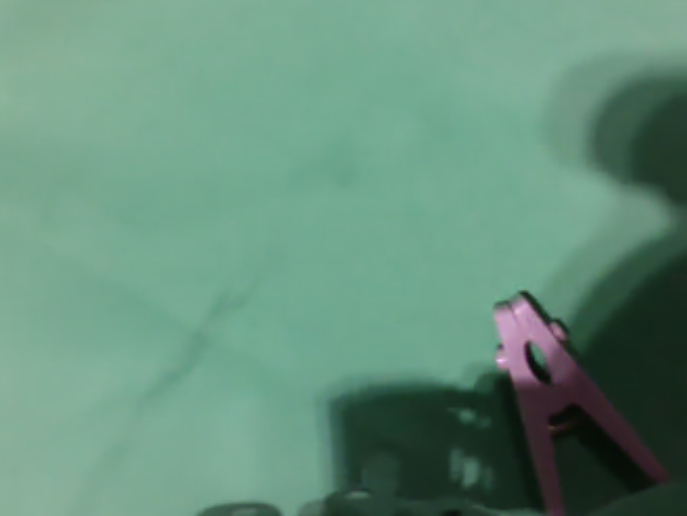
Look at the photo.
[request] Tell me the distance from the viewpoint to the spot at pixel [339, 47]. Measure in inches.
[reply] 8.8in.
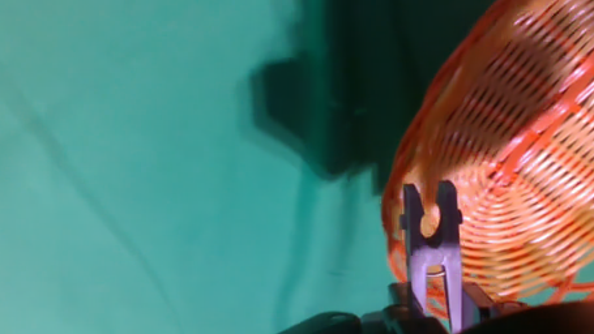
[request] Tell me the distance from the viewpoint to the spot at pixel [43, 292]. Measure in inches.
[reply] 11.4in.
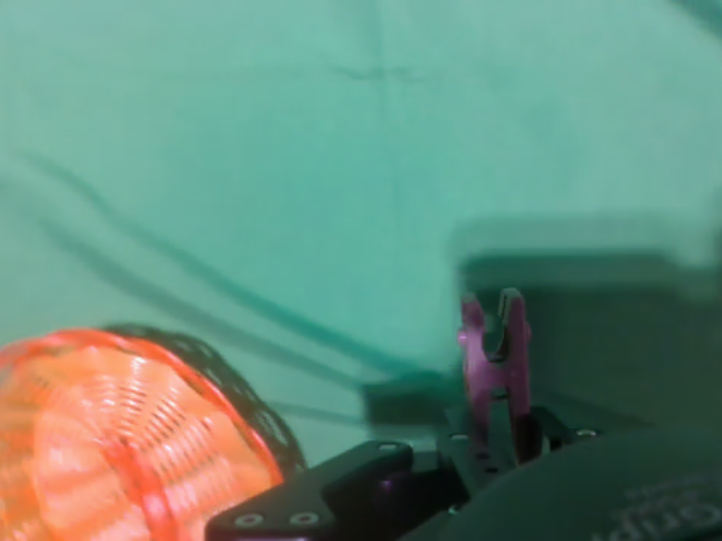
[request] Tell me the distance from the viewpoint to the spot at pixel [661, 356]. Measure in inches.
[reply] 12.3in.
